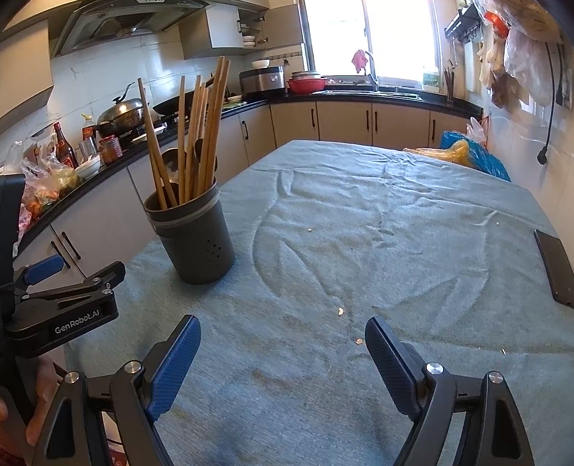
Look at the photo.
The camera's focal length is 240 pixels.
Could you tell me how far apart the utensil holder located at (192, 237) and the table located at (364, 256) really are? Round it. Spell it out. eighteen centimetres
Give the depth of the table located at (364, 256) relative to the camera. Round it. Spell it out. twenty-six centimetres
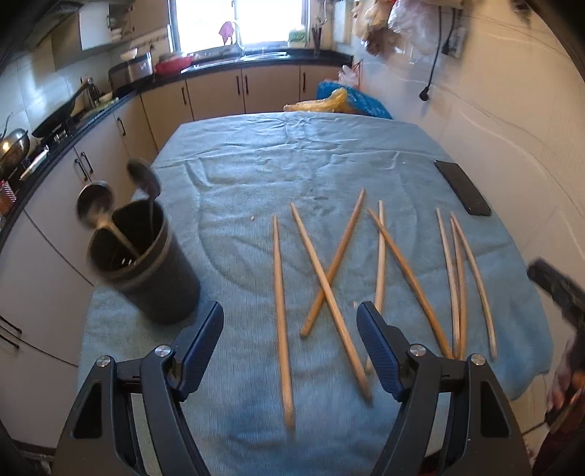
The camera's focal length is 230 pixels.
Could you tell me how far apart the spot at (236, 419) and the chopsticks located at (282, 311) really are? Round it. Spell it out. eleven centimetres
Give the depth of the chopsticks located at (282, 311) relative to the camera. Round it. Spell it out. twenty centimetres
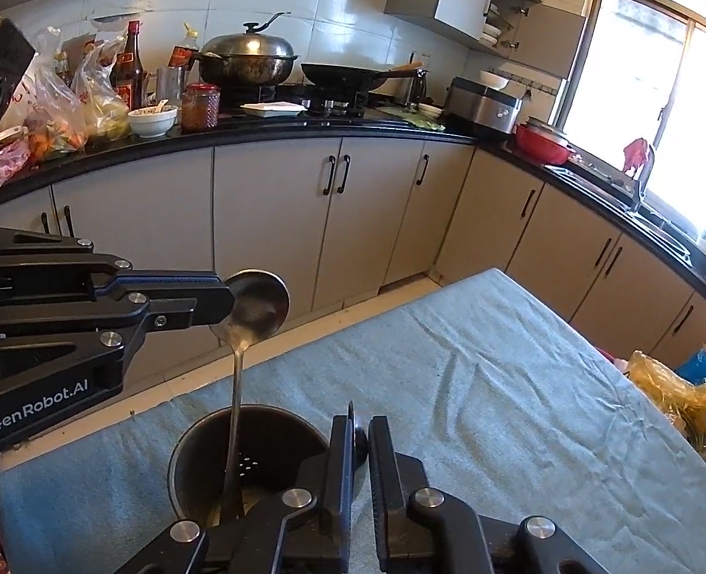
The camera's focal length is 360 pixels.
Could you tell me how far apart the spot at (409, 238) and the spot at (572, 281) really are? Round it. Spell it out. seventy-two centimetres
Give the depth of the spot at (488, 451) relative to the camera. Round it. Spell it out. twenty-eight centimetres
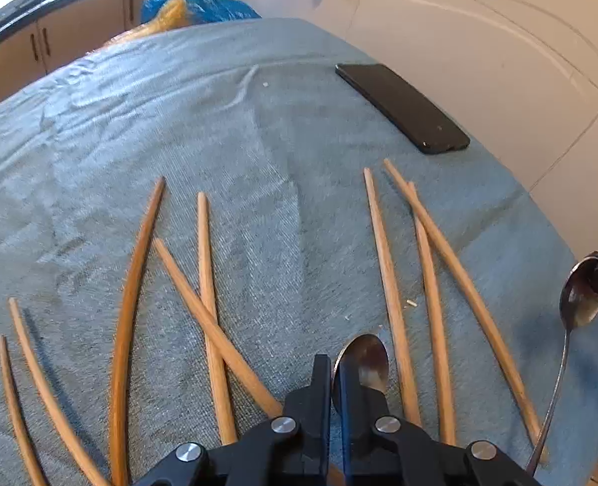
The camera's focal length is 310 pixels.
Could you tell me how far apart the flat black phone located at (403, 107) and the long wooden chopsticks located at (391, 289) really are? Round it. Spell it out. twenty-one centimetres
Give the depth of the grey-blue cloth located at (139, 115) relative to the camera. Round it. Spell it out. twenty-two centimetres
